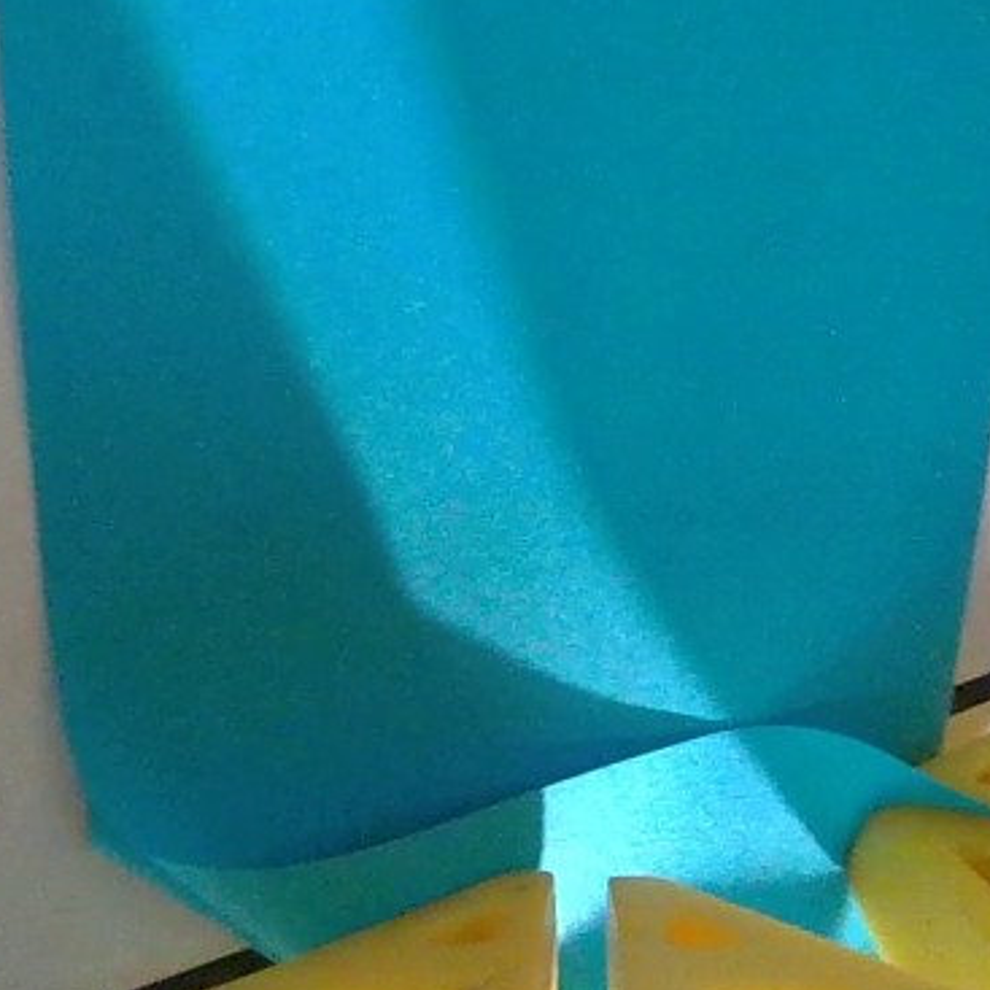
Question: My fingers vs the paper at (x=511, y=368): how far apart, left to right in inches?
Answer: 0.2 left

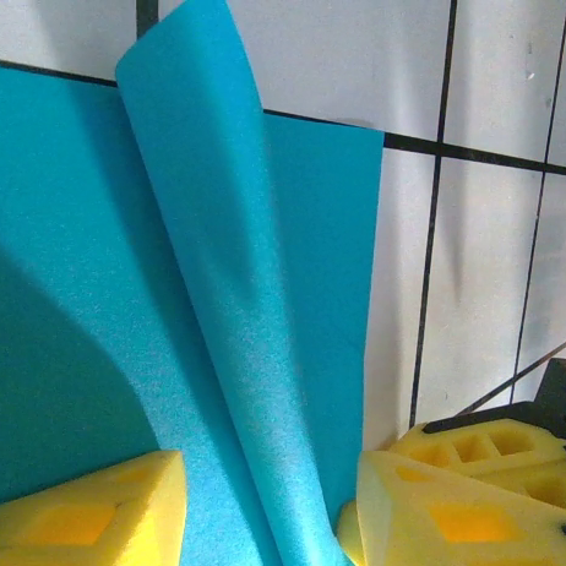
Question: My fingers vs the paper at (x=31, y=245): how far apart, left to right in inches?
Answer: 1.4 left

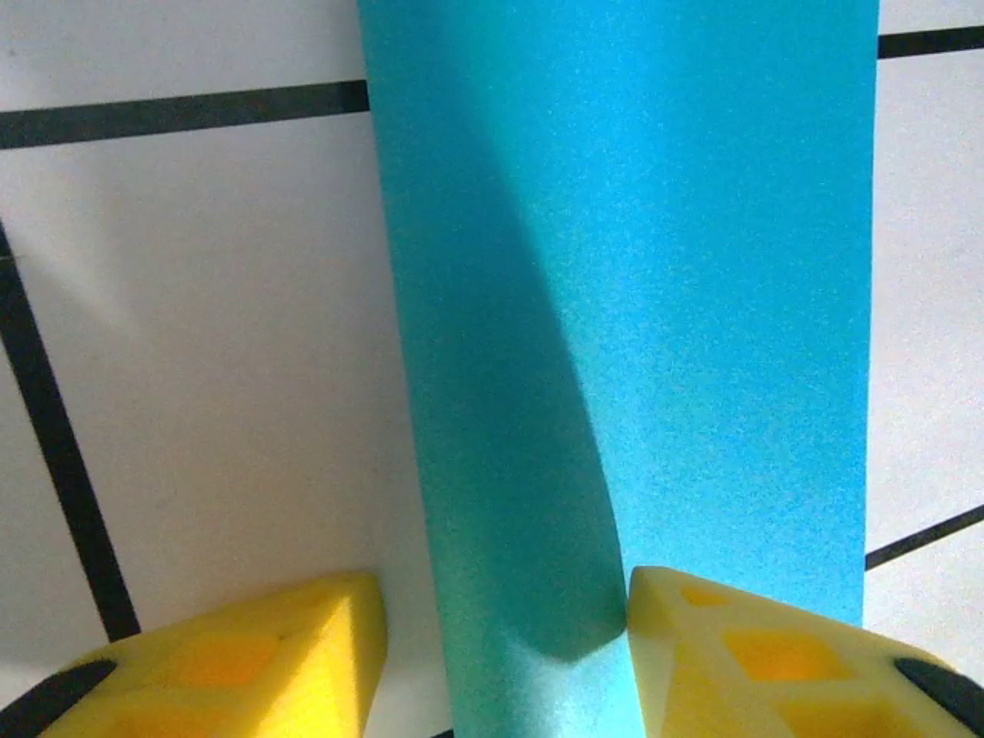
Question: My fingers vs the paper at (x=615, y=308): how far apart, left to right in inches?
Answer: 0.7 right

